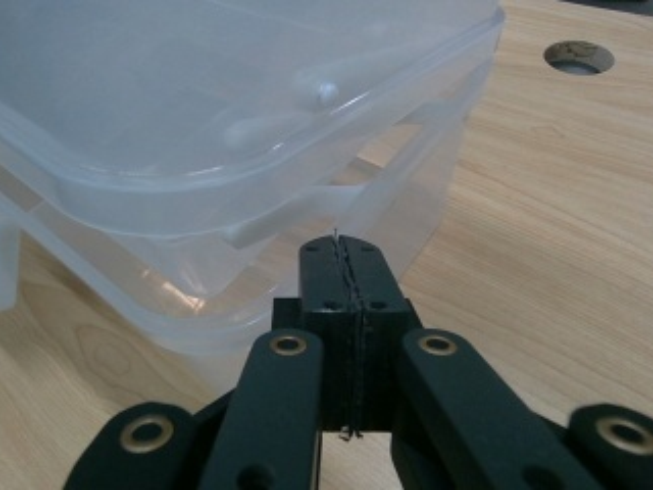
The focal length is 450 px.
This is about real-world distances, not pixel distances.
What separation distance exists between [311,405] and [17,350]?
241 millimetres

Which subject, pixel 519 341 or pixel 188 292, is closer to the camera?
pixel 519 341

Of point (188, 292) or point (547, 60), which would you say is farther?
point (547, 60)

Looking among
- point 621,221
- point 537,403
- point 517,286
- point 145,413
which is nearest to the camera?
point 145,413

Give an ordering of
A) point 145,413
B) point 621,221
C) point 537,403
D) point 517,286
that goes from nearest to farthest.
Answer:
point 145,413
point 537,403
point 517,286
point 621,221

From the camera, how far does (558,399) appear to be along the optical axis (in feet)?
0.664

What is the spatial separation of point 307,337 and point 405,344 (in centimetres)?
1.7

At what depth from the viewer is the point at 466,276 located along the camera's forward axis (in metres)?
0.244

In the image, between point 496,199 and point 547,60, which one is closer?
point 496,199

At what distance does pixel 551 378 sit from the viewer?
0.684ft

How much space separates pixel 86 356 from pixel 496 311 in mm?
215

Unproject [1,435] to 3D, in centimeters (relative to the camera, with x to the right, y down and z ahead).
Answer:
(-15.7, 9.2, 20.4)

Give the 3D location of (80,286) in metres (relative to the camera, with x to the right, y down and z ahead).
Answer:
(-0.146, 0.025, 0.254)

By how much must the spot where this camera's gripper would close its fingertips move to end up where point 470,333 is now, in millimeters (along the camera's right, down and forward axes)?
(69, 37, 111)

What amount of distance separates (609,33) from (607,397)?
1.044 ft

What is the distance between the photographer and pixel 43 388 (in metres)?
0.217

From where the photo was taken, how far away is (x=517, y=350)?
8.56 inches

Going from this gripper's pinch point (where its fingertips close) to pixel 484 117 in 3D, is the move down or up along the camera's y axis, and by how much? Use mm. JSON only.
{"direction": "up", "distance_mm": 98}

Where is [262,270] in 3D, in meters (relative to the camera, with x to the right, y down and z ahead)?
(-0.037, 0.015, 0.255)

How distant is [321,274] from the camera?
0.340ft

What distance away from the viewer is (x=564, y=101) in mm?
330

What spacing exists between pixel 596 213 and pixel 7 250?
30.4 centimetres

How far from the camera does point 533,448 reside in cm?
5.4

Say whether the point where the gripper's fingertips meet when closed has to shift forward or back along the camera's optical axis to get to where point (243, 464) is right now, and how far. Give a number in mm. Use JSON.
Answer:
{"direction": "back", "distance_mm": 62}

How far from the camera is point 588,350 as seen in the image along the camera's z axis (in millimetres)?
216

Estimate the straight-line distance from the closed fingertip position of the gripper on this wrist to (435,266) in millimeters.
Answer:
148
